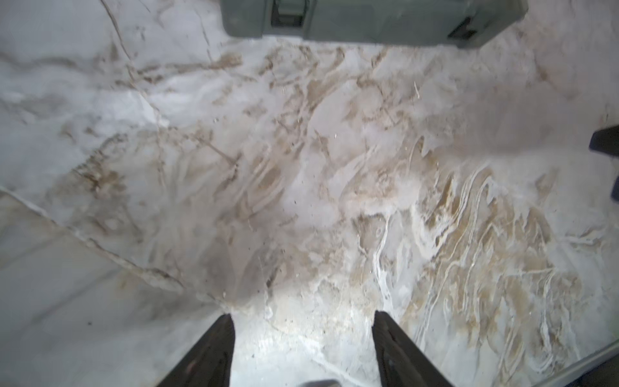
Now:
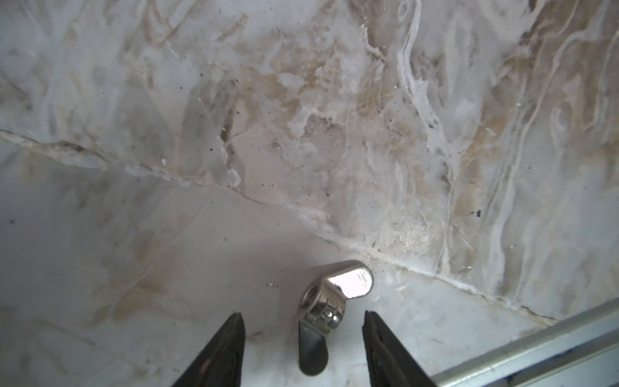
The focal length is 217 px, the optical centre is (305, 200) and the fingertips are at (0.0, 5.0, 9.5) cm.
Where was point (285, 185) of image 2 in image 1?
[300, 322]
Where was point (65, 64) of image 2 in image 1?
[176, 219]
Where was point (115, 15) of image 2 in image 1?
[220, 197]
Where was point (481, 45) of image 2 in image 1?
[413, 258]
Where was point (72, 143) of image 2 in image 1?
[162, 271]
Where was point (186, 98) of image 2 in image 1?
[251, 255]
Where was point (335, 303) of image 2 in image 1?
out of view
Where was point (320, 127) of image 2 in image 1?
[327, 288]
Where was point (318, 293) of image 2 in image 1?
out of view
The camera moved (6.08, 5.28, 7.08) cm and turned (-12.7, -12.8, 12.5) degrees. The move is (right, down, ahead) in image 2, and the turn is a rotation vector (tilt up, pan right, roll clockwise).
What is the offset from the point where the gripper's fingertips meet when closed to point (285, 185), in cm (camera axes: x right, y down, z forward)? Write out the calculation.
Match in image 1: (300, 322)
Lens distortion: small
Without the rotation = (300, 322) rotated by (12.7, 12.8, -12.5) degrees = (367, 261)
Disparity in x = 367 − 285 = 82 px
Pixels from centre = 367 − 305 = 62 px
Depth = (focal length × move right − pixels from centre × move ahead) ÷ disparity = (217 × 6.08 − 62 × 7.08) ÷ 82 = (1319.36 − 438.96) ÷ 82 = 880.4 ÷ 82 = 10.7 cm
Right of the camera = (x − centre x) × depth ÷ focal length = (285 − 305) × 10.7 ÷ 217 = -1.0 cm
Down from the camera = (y − centre y) × depth ÷ focal length = (185 − 200) × 10.7 ÷ 217 = -0.7 cm
Offset = (right, down, depth) − fingertips = (-1.0, -0.7, 10.7) − (0.0, 5.0, 9.5) = (-1.0, -5.7, 1.2) cm
Between the fingers? no
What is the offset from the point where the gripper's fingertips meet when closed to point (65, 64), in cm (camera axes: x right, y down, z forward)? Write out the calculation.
Match in image 1: (176, 219)
Lens distortion: small
Without the rotation = (176, 219) rotated by (12.7, 12.8, -12.5) degrees = (236, 191)
Disparity in x = 236 − 65 = 171 px
Pixels from centre = 236 − 305 = -69 px
Depth = (focal length × move right − pixels from centre × move ahead) ÷ disparity = (217 × 6.08 − (-69) × 7.08) ÷ 171 = (1319.36 − (-488.52)) ÷ 171 = 1807.88 ÷ 171 = 10.6 cm
Right of the camera ≈ -11.7 cm
Down from the camera ≈ -6.3 cm
Offset = (right, down, depth) − fingertips = (-11.7, -6.3, 10.6) − (0.0, 5.0, 9.5) = (-11.7, -11.3, 1.1) cm
Between the fingers? no
